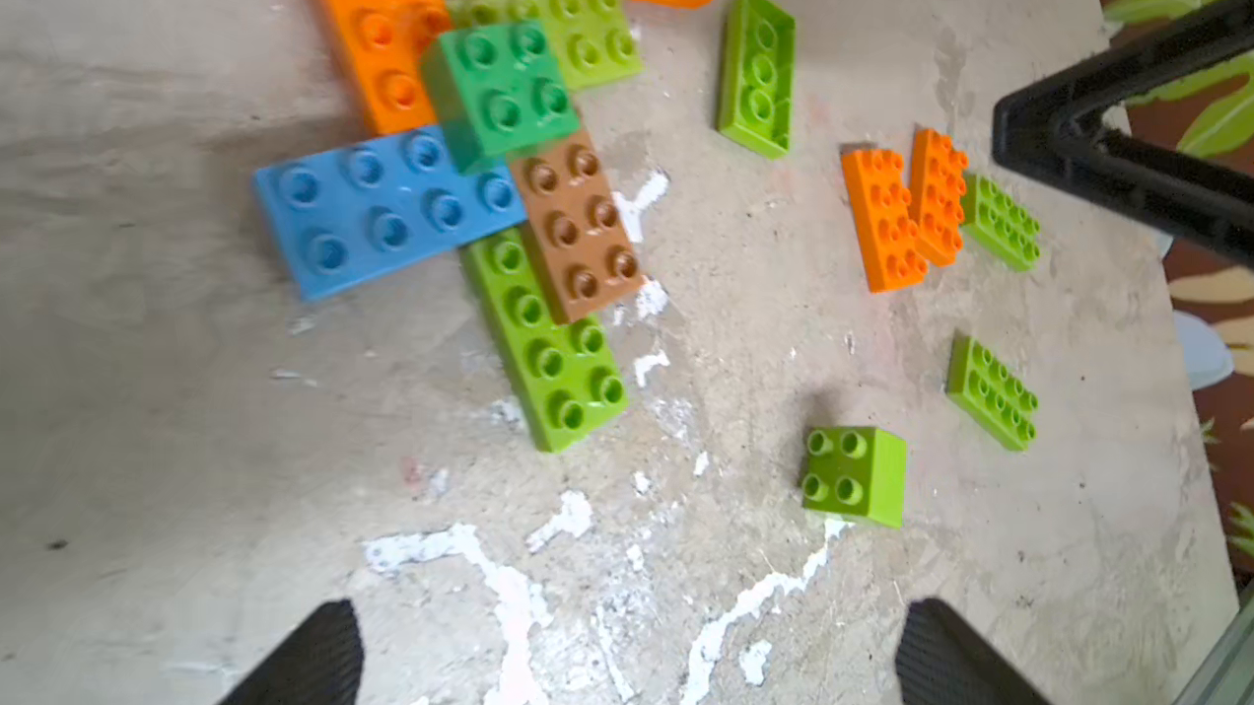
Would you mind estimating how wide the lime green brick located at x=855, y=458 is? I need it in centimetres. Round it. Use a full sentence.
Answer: Measured across, the lime green brick located at x=855, y=458 comes to 4 centimetres.
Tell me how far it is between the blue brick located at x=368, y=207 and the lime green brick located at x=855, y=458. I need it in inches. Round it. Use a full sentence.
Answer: The distance of the blue brick located at x=368, y=207 from the lime green brick located at x=855, y=458 is about 8 inches.
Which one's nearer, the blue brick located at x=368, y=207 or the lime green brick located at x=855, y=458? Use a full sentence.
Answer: Between the blue brick located at x=368, y=207 and the lime green brick located at x=855, y=458, the one closer to the camera is the blue brick.
